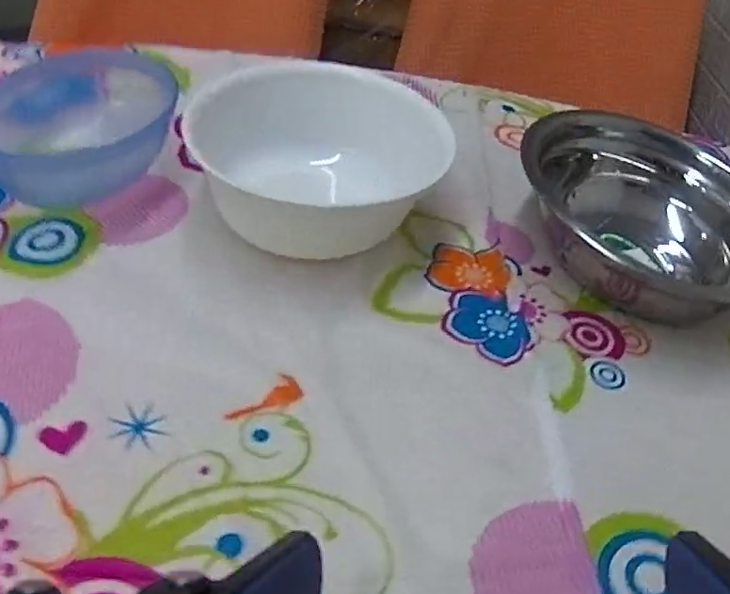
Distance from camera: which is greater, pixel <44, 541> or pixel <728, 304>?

pixel <728, 304>

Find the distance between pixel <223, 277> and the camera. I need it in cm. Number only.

28.4

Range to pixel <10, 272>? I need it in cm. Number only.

26.9

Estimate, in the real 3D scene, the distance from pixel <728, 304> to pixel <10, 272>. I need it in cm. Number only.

30.0

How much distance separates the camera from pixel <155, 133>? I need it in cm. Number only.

28.5

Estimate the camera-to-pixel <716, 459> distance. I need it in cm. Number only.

24.8

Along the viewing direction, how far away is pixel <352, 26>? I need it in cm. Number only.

101.0

